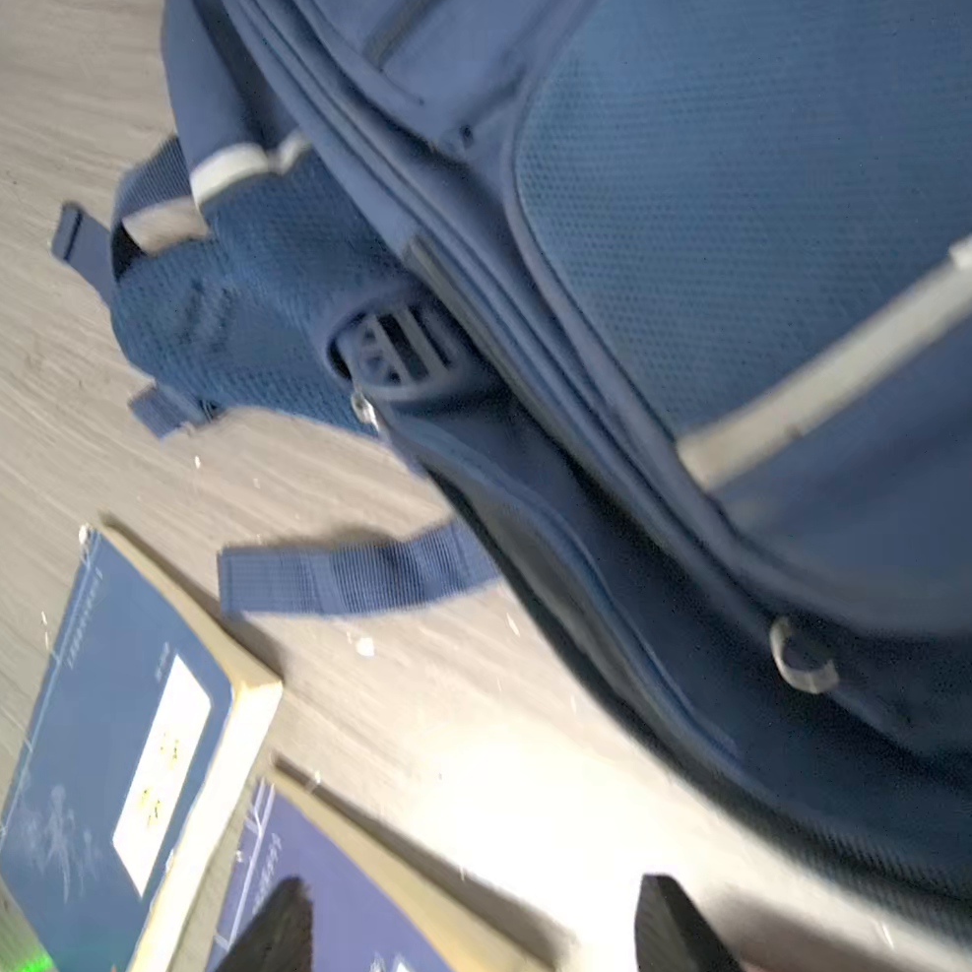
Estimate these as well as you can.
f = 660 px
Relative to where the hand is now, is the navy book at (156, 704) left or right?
To grasp the navy book at (156, 704), the jaws have to slide left.
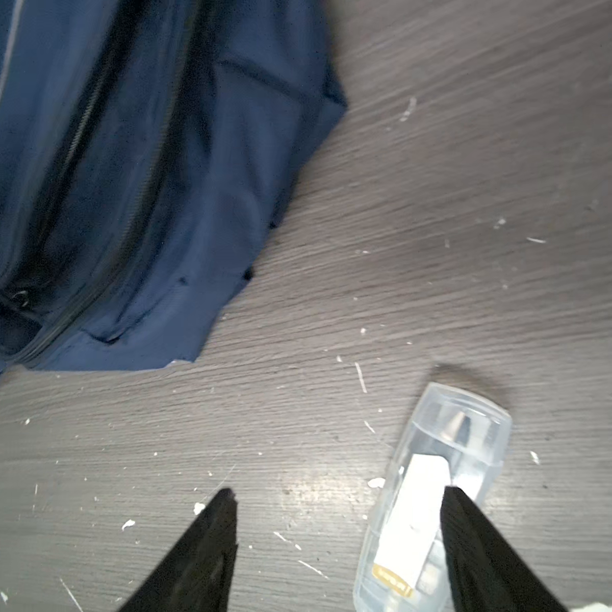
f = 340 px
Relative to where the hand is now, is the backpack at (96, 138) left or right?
To grasp the backpack at (96, 138), the jaws have to slide left.
